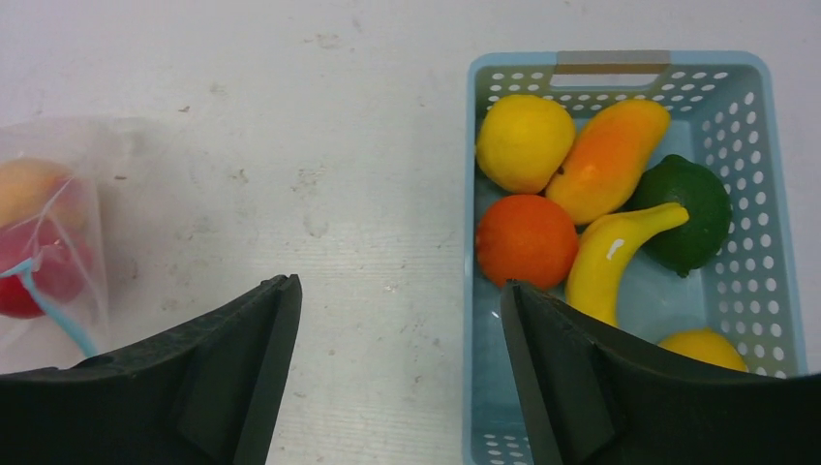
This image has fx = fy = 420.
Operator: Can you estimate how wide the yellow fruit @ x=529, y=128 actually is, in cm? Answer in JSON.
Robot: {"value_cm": 6.6}
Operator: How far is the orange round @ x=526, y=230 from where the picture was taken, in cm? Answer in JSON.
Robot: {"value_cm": 29.7}
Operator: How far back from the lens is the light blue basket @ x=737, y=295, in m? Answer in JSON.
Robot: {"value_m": 0.308}
